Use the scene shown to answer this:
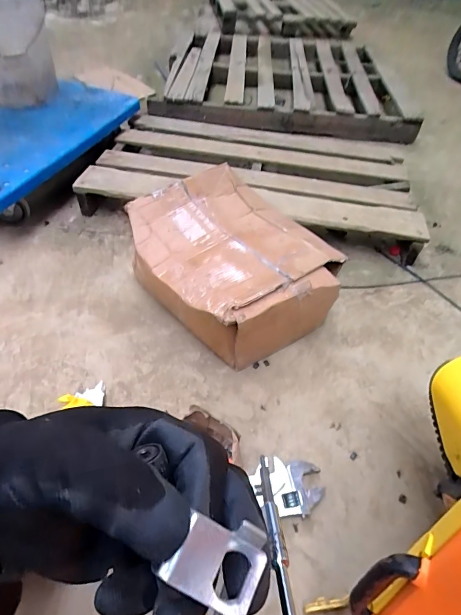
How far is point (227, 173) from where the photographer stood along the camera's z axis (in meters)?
1.010

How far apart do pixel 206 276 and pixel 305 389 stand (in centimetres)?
35.1

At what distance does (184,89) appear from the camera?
1.722 m

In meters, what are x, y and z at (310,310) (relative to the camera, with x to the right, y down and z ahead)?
(0.180, 0.006, 0.850)

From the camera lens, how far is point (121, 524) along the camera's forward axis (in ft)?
0.433

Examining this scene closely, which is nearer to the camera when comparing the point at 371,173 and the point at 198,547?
the point at 198,547

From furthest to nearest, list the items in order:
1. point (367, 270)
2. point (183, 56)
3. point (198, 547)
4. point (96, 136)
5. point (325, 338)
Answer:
point (183, 56), point (96, 136), point (367, 270), point (325, 338), point (198, 547)

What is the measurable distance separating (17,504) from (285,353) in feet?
2.793

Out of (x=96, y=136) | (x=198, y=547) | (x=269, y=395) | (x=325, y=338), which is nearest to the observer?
(x=198, y=547)

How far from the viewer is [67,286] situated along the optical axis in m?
1.061

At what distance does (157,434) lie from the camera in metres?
0.177

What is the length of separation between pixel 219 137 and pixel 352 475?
4.278ft

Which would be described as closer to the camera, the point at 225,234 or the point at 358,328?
the point at 225,234

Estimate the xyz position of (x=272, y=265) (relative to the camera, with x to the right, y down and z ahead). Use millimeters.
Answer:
(95, -95, 851)

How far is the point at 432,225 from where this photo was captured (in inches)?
52.24

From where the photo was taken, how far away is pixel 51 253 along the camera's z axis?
1.146 meters

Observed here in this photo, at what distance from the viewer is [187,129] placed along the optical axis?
1.492 metres

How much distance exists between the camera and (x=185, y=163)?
136.2cm

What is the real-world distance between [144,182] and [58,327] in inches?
21.90

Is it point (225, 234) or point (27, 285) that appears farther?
point (27, 285)

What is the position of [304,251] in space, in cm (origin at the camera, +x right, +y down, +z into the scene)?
(17.8, -13.4, 90.3)

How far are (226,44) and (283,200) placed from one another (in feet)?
5.971

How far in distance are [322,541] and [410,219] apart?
946mm
